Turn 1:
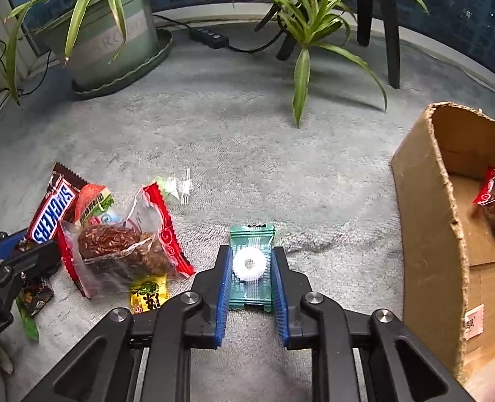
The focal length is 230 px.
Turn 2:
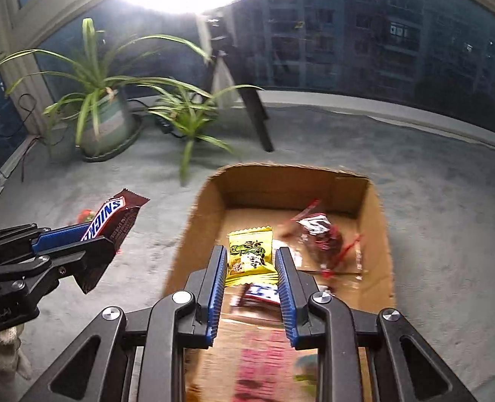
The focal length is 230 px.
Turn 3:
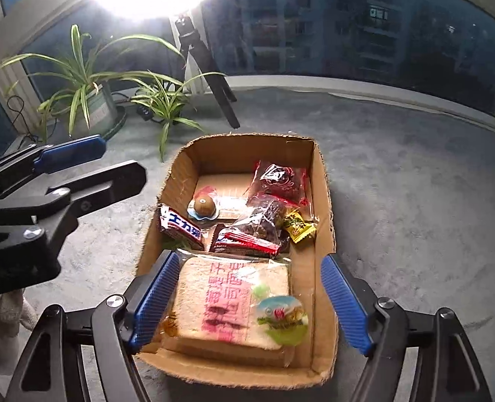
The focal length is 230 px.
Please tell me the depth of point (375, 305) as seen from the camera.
0.072 meters
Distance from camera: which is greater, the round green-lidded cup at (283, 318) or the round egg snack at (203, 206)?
the round egg snack
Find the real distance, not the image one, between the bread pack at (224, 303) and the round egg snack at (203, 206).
0.125 meters
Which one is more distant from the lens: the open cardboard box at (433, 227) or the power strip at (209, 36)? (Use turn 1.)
the power strip
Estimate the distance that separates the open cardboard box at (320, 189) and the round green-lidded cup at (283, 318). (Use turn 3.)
0.142 meters
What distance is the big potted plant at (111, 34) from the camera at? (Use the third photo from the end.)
0.160 meters
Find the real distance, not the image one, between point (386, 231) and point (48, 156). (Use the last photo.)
0.345 meters
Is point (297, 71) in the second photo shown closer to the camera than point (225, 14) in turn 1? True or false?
false
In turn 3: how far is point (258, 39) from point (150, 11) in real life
0.250 meters
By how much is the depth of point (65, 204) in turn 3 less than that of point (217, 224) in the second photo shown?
0.179 meters
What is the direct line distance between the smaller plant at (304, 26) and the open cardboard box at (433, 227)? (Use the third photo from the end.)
0.160 meters
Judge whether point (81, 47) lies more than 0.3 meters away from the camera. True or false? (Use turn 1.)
false
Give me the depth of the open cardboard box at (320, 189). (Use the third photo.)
0.245 meters
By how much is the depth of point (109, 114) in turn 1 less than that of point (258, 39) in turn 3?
0.206 meters
